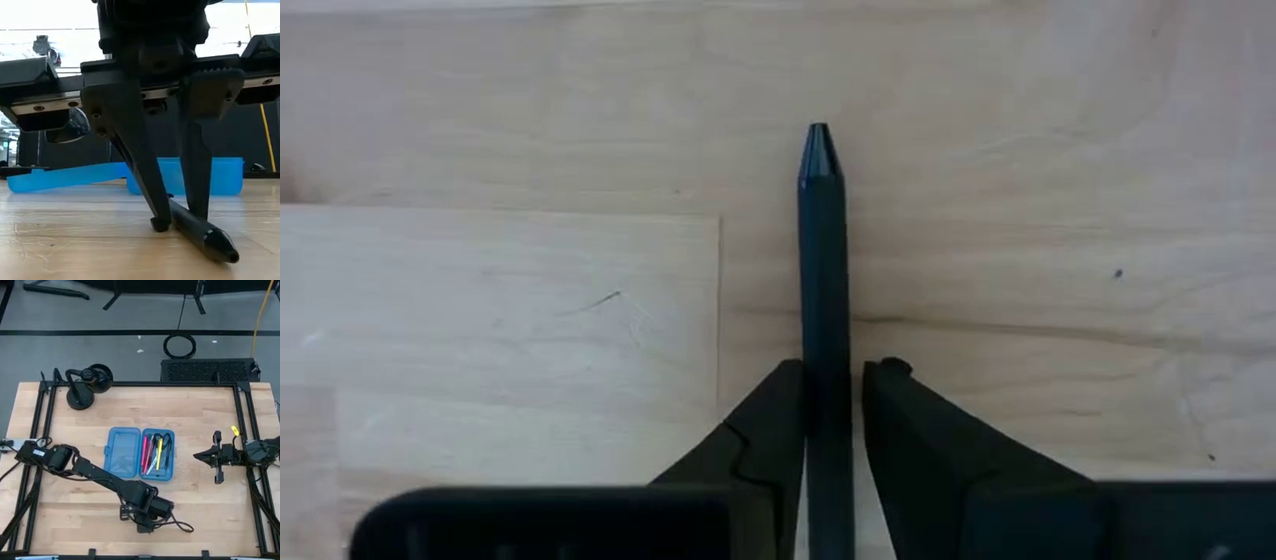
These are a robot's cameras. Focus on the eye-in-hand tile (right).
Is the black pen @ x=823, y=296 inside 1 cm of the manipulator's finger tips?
no
